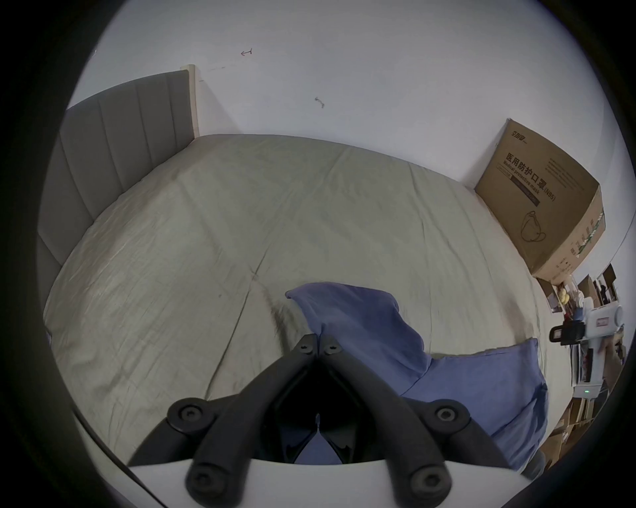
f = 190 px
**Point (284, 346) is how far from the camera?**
Approx. 0.201 meters

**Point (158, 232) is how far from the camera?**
Approx. 0.276 meters

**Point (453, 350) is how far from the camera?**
Approx. 0.216 meters

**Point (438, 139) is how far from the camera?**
Approx. 0.644 meters

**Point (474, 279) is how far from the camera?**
Approx. 0.317 meters

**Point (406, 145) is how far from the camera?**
Approx. 0.701 meters

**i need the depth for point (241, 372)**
Approx. 0.173 meters

